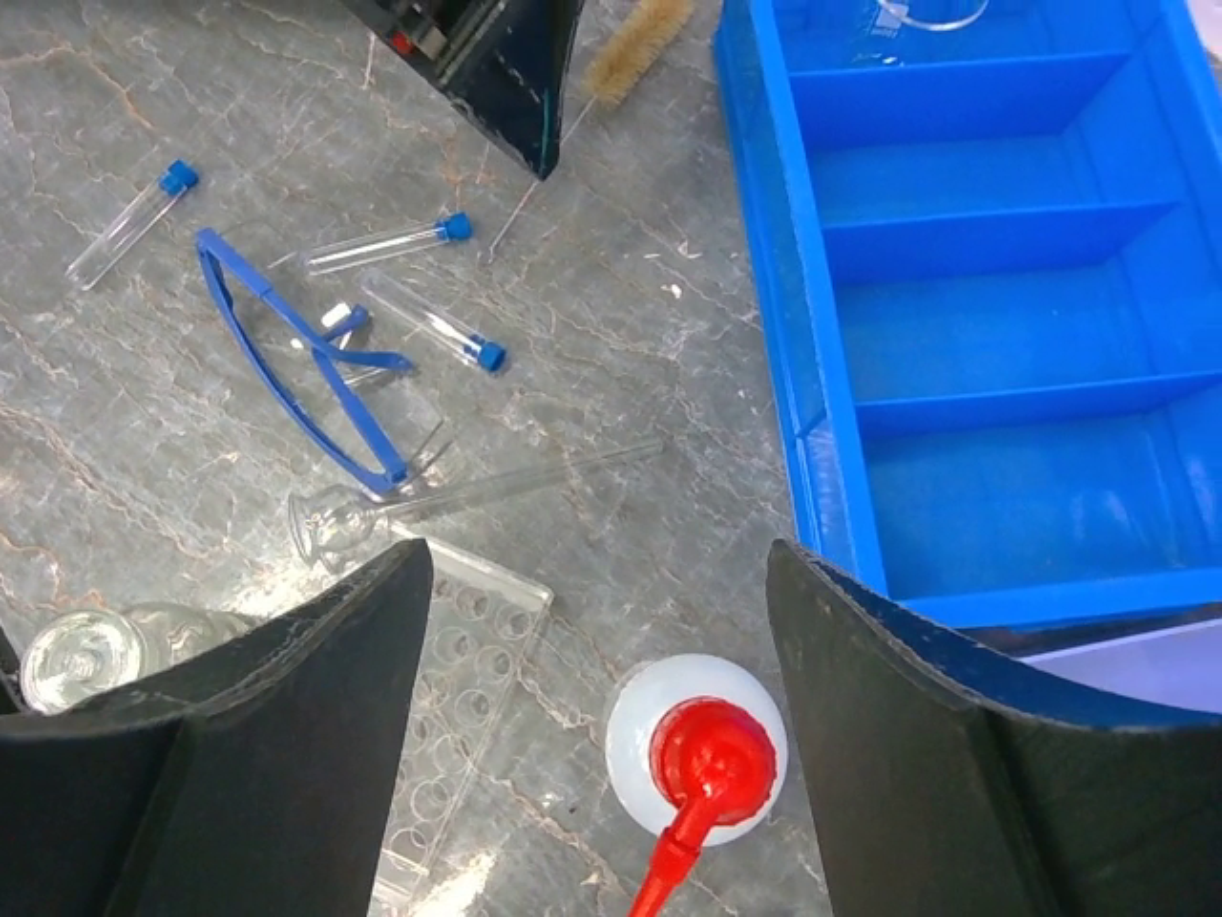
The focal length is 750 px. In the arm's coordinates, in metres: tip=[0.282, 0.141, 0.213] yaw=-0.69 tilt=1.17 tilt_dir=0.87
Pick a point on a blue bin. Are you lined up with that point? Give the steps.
Blue bin: at (982, 218)
Spot straight below the gripper: (587, 636)
Gap right in the picture ≈ 0.175 m
Gap up in the picture ≈ 0.176 m
Picture right, in the arm's axes = (cos(yaw), sin(yaw)) = (cos(-0.69), sin(-0.69)) = (0.771, -0.637)
Picture up, in the arm's axes = (-sin(yaw), cos(yaw)) = (0.637, 0.771)
Move = gap right × picture right + gap up × picture up = 0.175 × (0.771, -0.637) + 0.176 × (0.637, 0.771) = (0.247, 0.024) m
Goal = tip + move = (0.282, 0.141) + (0.247, 0.024) = (0.529, 0.165) m
Distance to move = √(0.247² + 0.024²) = 0.248 m
Lined up (within 0.02 m)? 0.248 ≥ 0.02, so no
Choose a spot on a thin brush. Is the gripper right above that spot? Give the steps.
Thin brush: at (652, 27)
Spot straight below the gripper: (587, 636)
Gap right in the picture ≈ 0.034 m
Gap up in the picture ≈ 0.324 m
Picture right, in the arm's axes = (cos(yaw), sin(yaw)) = (cos(-0.69), sin(-0.69)) = (0.771, -0.637)
Picture up, in the arm's axes = (-sin(yaw), cos(yaw)) = (0.637, 0.771)
Move = gap right × picture right + gap up × picture up = 0.034 × (0.771, -0.637) + 0.324 × (0.637, 0.771) = (0.233, 0.228) m
Goal = tip + move = (0.282, 0.141) + (0.233, 0.228) = (0.515, 0.369) m
Distance to move = √(0.233² + 0.228²) = 0.326 m
Lined up (within 0.02 m)? 0.326 ≥ 0.02, so no
